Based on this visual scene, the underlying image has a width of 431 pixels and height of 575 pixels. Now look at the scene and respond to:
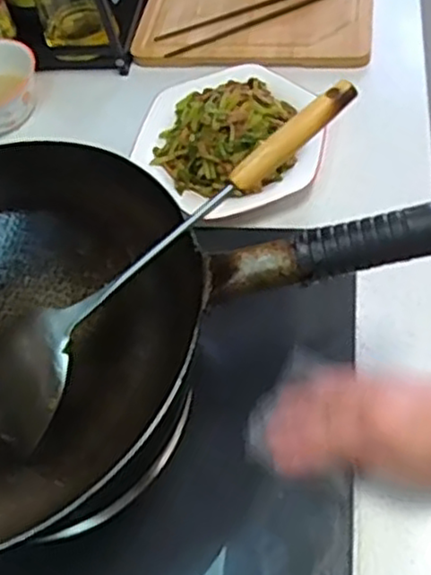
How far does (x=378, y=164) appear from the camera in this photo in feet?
2.39

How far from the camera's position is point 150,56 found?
2.767 ft

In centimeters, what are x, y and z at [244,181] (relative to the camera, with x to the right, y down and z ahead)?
(2.1, -7.9, 52.1)

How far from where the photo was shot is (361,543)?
56.2 centimetres

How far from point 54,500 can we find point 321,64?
0.53m

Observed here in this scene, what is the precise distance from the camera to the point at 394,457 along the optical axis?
1.774ft

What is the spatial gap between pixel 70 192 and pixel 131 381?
16.4 cm

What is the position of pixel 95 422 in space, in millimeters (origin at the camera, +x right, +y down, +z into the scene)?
(-85, 92, 552)

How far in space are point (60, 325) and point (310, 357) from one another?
206mm

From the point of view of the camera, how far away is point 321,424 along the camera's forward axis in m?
0.57

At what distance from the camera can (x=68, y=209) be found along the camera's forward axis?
610 mm

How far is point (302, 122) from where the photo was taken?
51.1cm

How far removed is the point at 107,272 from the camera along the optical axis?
0.62 m

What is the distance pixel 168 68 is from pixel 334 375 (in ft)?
1.47

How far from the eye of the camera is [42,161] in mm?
593

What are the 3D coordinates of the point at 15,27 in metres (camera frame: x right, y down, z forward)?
(-0.260, -0.336, 0.889)

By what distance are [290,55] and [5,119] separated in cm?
33.8

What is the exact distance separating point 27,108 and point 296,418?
1.555 feet
